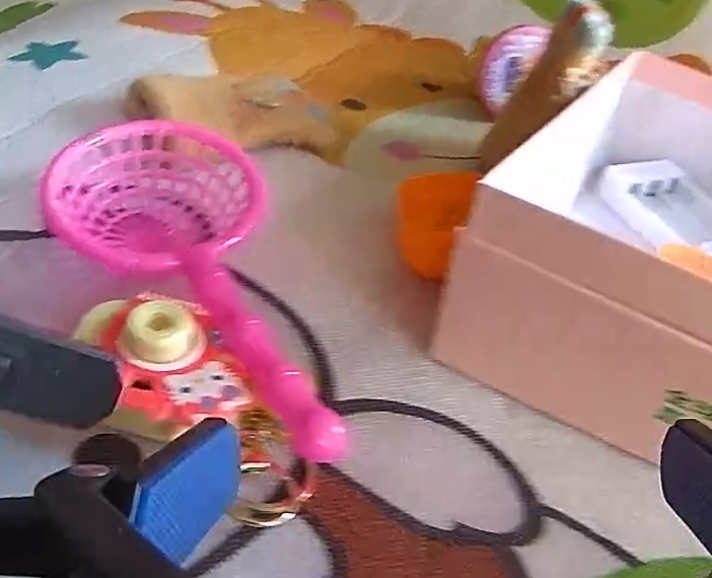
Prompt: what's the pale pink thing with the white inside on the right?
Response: it's an open box.

Prompt: Which of the point at x=680, y=150 and the pink box at x=640, y=337 is the camera farther from?
Response: point at x=680, y=150

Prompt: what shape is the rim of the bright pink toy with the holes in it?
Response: its rim is round.

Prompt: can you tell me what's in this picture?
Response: a gripper's jaws are over a cartoon-patterned cloth or mat with a pink slotted toy scoop, a colorful trinket with a ring, an orange cup-like piece and an open pink box with a few things in it.

